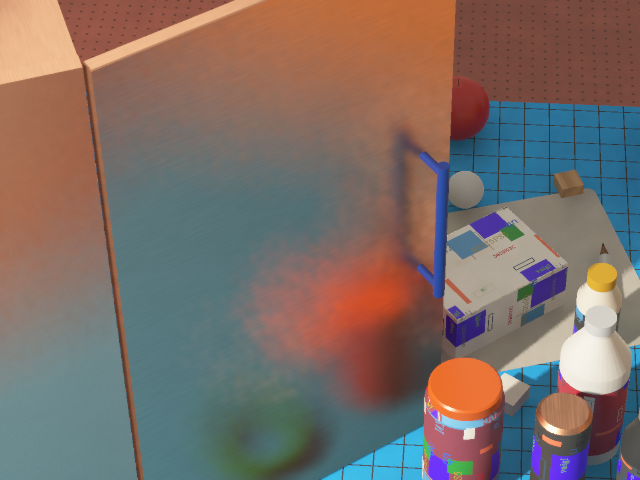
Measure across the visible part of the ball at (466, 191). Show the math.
Actual size ≈ 4.1 cm
Edges: (466, 171), (466, 207)
Apparent size = 207 - 171 = 36 px
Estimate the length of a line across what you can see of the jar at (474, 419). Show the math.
Actual size ≈ 7.5 cm
Edges: (424, 418), (503, 420)
Apparent size = √((503 - 424)² + (420 - 418)²) = 79 px
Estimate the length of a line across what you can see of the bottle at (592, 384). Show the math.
Actual size ≈ 6.7 cm
Edges: (558, 380), (627, 389)
Apparent size = √((627 - 558)² + (389 - 380)²) = 70 px
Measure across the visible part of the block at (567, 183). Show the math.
Actual size ≈ 3.1 cm
Edges: (555, 186), (581, 181)
Apparent size = √((581 - 555)² + (186 - 181)²) = 26 px
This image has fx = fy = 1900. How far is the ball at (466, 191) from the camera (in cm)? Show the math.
Distance from the camera = focal length · actual size / apparent size = 1900 · 4.1 / 36 = 216.4 cm
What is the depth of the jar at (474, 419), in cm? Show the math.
Distance from the camera = focal length · actual size / apparent size = 1900 · 7.5 / 79 = 180.4 cm
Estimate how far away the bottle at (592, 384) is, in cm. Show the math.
Distance from the camera = focal length · actual size / apparent size = 1900 · 6.7 / 70 = 181.9 cm
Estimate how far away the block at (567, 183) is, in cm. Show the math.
Distance from the camera = focal length · actual size / apparent size = 1900 · 3.1 / 26 = 226.5 cm
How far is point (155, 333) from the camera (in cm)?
161.9
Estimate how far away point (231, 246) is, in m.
1.608
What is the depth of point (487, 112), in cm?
223.5
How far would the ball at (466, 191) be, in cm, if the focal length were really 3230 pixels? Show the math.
Distance from the camera = focal length · actual size / apparent size = 3230 · 4.1 / 36 = 367.9 cm
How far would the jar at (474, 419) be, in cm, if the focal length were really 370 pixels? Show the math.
Distance from the camera = focal length · actual size / apparent size = 370 · 7.5 / 79 = 35.1 cm
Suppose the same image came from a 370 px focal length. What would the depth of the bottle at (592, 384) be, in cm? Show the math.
Distance from the camera = focal length · actual size / apparent size = 370 · 6.7 / 70 = 35.4 cm
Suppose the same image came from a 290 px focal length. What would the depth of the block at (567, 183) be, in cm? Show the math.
Distance from the camera = focal length · actual size / apparent size = 290 · 3.1 / 26 = 34.6 cm
